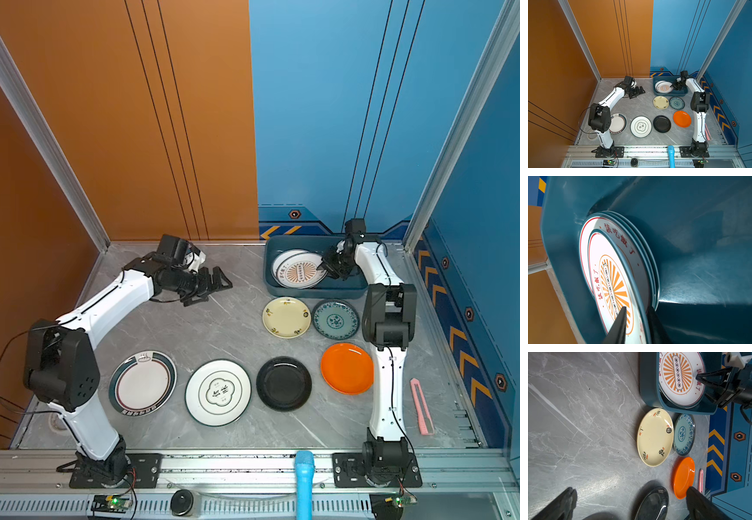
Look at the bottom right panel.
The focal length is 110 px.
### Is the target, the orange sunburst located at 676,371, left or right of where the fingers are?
right

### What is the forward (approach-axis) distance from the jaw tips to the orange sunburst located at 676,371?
29 cm

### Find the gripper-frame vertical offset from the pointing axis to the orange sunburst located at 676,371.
up 8 cm

